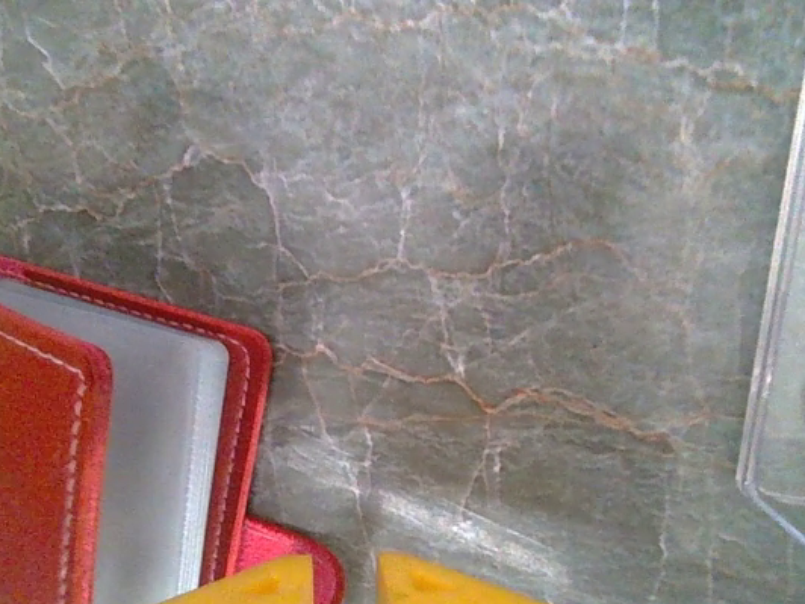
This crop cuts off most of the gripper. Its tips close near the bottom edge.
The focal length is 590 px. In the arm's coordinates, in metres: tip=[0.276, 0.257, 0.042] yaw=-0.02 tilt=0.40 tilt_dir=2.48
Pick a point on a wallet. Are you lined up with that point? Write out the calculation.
Wallet: at (88, 420)
Where the gripper would land: (385, 510)
Error right in the image ≈ -0.032 m
Error up in the image ≈ 0.028 m
Image right, in the arm's axes = (cos(yaw), sin(yaw)) = (cos(-0.02), sin(-0.02)) = (1.000, -0.020)
Image up, in the arm's axes = (-sin(yaw), cos(yaw)) = (0.020, 1.000)
Move = error right × image right + error up × image up = -0.032 × (1.000, -0.020) + 0.028 × (0.020, 1.000) = (-0.031, 0.029) m
New position = tip + move = (0.276, 0.257) + (-0.031, 0.029) = (0.245, 0.286) m
Distance to move = √((-0.031)² + 0.029²) = 0.042 m
Lined up (within 0.02 m)? 0.042 ≥ 0.02, so no
